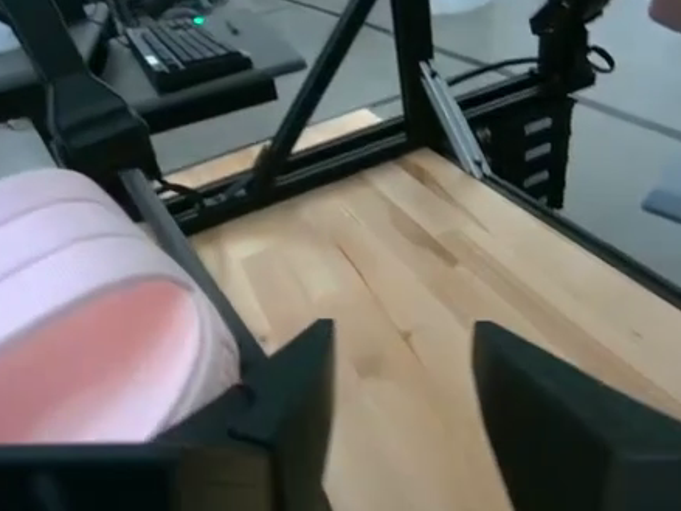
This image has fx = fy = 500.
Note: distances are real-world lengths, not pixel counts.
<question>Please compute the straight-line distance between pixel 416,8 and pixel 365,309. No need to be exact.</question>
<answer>Around 35 cm, point to point.</answer>
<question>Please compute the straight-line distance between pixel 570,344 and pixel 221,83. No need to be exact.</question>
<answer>Around 68 cm, point to point.</answer>
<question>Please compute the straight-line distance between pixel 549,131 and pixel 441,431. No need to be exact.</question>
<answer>Around 55 cm, point to point.</answer>
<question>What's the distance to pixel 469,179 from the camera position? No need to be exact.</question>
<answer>58 cm or so.</answer>
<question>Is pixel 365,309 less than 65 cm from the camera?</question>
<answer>Yes</answer>
